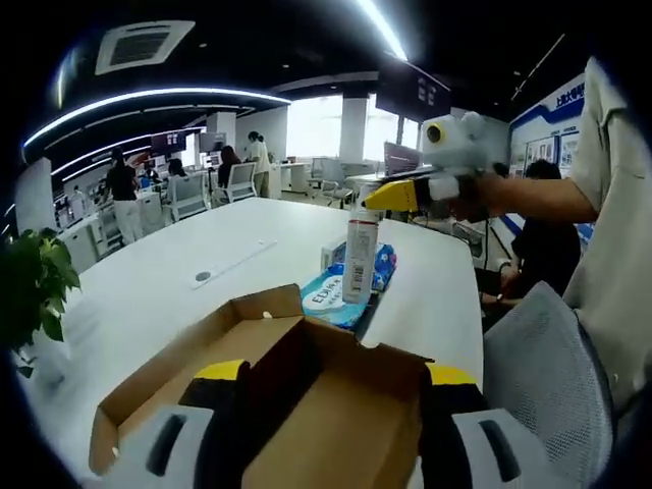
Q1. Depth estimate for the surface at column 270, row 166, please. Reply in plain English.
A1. From where the picture was taken, the surface at column 270, row 166 is about 3357 mm away.

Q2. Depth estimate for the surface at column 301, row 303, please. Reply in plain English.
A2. From where the picture was taken, the surface at column 301, row 303 is about 246 mm away.

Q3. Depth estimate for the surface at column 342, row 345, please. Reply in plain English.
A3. From where the picture was taken, the surface at column 342, row 345 is about 227 mm away.

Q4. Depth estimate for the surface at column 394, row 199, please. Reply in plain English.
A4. From where the picture was taken, the surface at column 394, row 199 is about 181 mm away.

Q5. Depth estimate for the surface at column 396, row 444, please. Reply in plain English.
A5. From where the picture was taken, the surface at column 396, row 444 is about 172 mm away.

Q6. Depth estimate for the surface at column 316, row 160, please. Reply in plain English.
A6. From where the picture was taken, the surface at column 316, row 160 is about 4146 mm away.

